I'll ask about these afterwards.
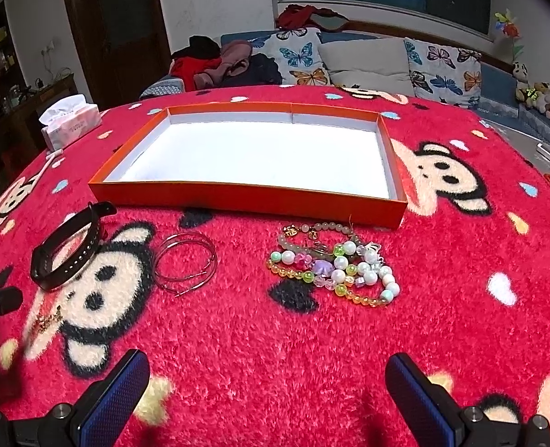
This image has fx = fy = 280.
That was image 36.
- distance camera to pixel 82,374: 13 cm
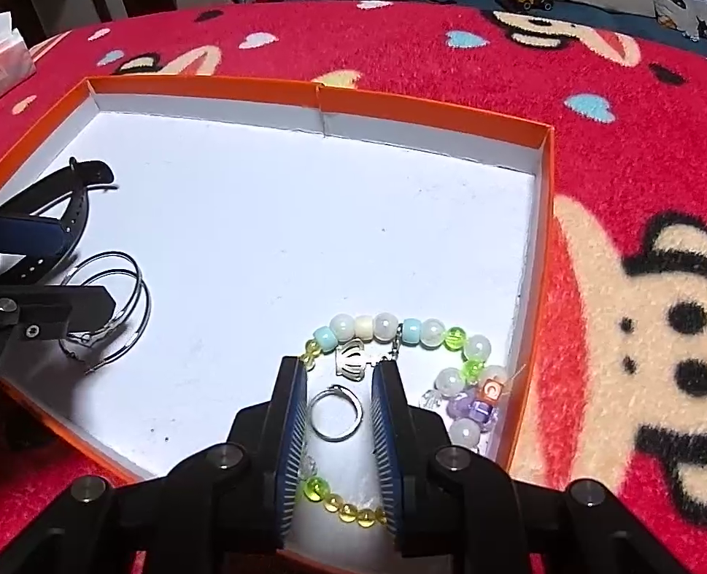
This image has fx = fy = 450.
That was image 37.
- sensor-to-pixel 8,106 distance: 34 cm
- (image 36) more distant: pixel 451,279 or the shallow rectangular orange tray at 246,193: the shallow rectangular orange tray at 246,193
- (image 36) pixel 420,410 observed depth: 7 cm
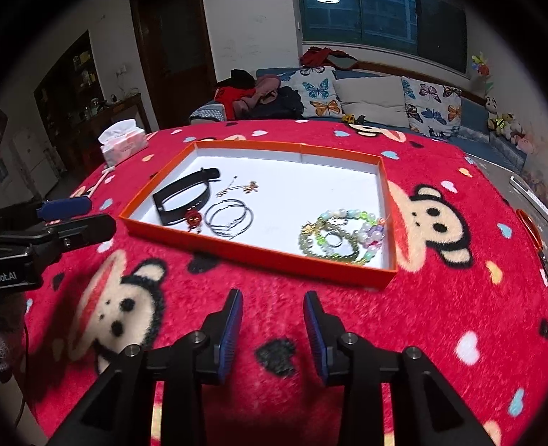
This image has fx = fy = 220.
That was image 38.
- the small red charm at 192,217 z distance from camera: 24 cm
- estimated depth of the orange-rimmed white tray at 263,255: 18 cm
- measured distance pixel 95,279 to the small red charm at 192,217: 15 cm
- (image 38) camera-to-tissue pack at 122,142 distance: 42 cm
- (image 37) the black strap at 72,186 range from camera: 22 cm
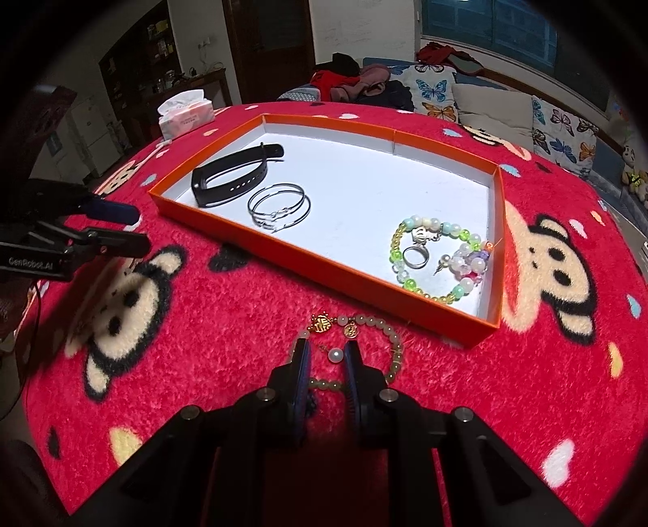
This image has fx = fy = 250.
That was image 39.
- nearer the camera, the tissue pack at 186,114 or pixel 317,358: pixel 317,358
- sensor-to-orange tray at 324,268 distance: 13 cm
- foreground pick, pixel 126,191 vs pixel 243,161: pixel 243,161
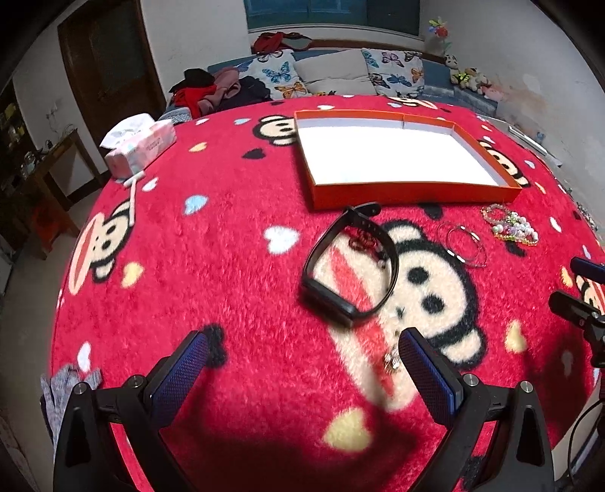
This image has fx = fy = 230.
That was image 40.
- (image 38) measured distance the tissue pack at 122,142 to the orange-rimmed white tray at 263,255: 49 cm
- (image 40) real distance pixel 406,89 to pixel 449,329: 211 cm
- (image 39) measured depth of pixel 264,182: 23 cm
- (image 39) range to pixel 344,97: 115 cm
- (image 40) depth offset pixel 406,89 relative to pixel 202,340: 130 cm
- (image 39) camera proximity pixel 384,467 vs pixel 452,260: pixel 384,467
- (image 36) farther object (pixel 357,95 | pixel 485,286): pixel 357,95
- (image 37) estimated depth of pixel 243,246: 19 cm
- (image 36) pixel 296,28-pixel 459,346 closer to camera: pixel 459,346
